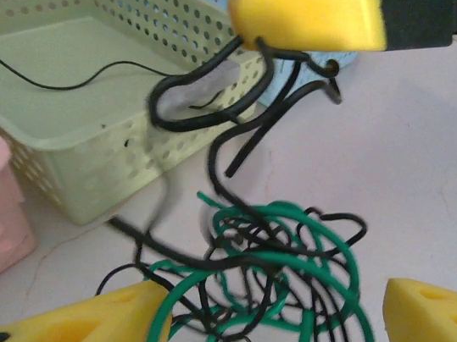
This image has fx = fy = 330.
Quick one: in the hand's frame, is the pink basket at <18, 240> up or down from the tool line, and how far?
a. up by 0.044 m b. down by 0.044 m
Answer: b
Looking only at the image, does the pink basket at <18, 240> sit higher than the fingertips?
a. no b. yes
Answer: b
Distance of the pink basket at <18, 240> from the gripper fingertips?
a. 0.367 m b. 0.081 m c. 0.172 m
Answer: c
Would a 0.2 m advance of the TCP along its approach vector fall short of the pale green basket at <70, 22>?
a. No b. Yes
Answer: b
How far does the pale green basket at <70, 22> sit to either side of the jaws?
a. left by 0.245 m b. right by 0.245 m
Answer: a
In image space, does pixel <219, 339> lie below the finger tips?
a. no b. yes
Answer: b
